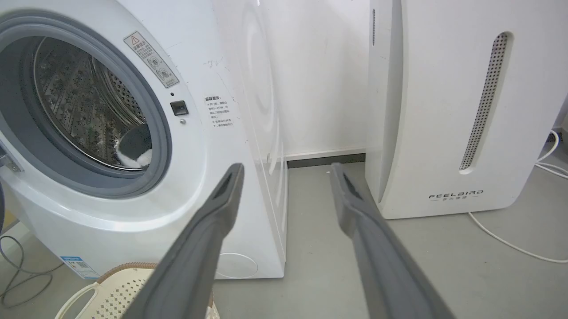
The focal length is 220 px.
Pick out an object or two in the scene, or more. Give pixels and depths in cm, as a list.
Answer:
- white FEELBIRD appliance (443,110): 45.1 cm

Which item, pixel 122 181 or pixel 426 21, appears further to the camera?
pixel 122 181

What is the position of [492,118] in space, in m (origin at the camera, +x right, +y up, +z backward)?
(0.452, 0.085, -0.453)

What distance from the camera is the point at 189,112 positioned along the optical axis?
0.343 meters

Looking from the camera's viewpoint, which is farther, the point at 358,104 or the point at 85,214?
the point at 358,104

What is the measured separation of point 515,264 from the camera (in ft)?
1.618

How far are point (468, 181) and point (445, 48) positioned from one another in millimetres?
363

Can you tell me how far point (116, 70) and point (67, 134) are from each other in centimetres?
34.3

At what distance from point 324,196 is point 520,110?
22.55 inches

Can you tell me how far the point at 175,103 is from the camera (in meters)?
0.335

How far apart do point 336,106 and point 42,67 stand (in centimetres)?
82.7

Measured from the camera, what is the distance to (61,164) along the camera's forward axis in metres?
0.449

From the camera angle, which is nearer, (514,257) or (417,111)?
(417,111)

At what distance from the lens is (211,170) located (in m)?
0.377

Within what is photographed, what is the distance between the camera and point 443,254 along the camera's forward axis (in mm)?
555

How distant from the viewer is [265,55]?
2.096 ft

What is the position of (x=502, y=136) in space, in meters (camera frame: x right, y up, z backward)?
(0.500, 0.048, -0.475)

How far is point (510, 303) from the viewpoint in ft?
1.414
